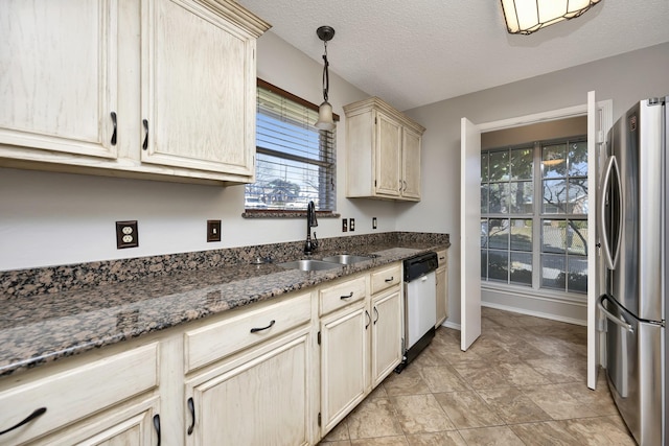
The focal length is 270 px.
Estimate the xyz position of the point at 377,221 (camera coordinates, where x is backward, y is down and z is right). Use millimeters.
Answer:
(-3051, -12, 491)

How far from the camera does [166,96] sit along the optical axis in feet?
3.61

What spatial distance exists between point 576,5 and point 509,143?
2.22 metres

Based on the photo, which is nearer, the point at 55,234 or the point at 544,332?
the point at 55,234

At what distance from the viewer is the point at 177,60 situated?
1129mm

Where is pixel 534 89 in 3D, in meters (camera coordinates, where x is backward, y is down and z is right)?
(-2.56, -1.27, 1.91)

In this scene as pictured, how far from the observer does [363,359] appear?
164 cm

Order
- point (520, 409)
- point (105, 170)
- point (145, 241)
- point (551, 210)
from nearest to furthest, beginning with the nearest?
1. point (105, 170)
2. point (145, 241)
3. point (520, 409)
4. point (551, 210)

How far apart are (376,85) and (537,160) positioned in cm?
228

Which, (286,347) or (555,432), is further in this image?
(555,432)

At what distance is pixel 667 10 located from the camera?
1.72 meters

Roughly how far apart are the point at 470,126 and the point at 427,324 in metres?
1.82

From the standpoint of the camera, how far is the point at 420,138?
320 centimetres

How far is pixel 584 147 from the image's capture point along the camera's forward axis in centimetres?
307

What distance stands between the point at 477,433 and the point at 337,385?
85 cm

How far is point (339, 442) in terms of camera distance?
57.1 inches

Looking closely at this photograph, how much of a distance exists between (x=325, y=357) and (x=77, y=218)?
1268mm

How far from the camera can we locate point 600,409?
66.7 inches

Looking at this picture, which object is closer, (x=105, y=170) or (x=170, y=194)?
(x=105, y=170)

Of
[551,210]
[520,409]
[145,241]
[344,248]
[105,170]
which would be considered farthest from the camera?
[551,210]

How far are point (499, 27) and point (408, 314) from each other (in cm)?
215

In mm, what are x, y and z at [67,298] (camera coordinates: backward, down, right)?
(-967, 270, -958)

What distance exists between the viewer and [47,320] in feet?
2.52
